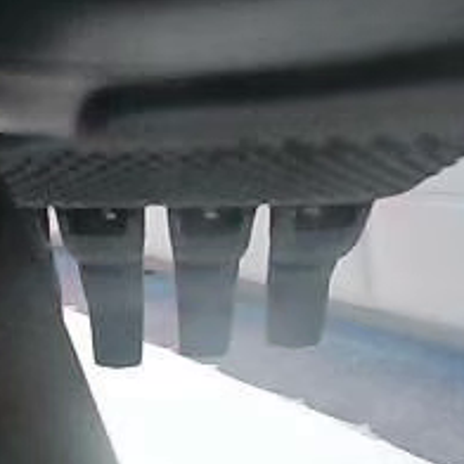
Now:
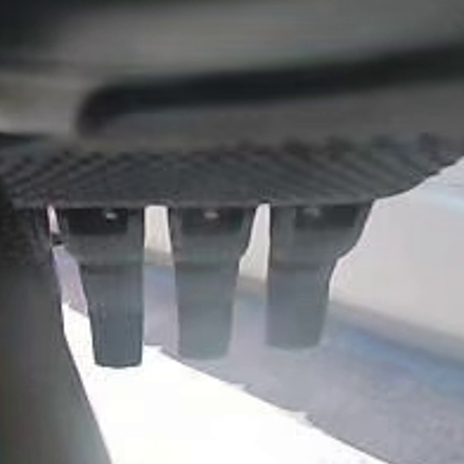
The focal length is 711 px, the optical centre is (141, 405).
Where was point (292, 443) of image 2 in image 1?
[358, 455]
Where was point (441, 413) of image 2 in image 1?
out of view
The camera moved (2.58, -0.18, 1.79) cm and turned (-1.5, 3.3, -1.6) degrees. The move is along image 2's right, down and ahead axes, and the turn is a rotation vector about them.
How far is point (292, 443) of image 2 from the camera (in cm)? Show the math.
Same point in image 1: (358, 455)
Lens distortion: small
Without the rotation = (358, 455) rotated by (1.5, -3.3, 1.6) degrees = (312, 441)
Disparity in x = 312 − 292 = 20 px
Pixels from centre = 312 − 141 = 171 px
Depth = (focal length × move right − pixels from centre × move ahead) ÷ disparity = (711 × 2.58 − 171 × 1.79) ÷ 20 = (1834.38 − 306.09) ÷ 20 = 1528.29 ÷ 20 = 76.4 cm
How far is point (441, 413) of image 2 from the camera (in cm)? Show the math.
Same point in image 1: out of view, so can't triangulate
Estimated depth ≈ 74.8 cm
